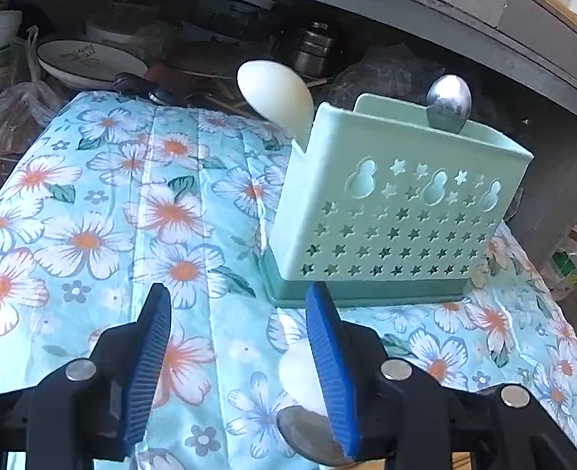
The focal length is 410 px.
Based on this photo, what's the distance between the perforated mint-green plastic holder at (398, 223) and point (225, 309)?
129 mm.

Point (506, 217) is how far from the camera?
778 mm.

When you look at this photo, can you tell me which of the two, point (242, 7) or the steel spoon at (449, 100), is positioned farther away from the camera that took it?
Point (242, 7).

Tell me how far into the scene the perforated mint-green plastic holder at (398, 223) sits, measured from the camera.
274 mm.

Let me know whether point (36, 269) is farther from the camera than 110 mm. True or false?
True.

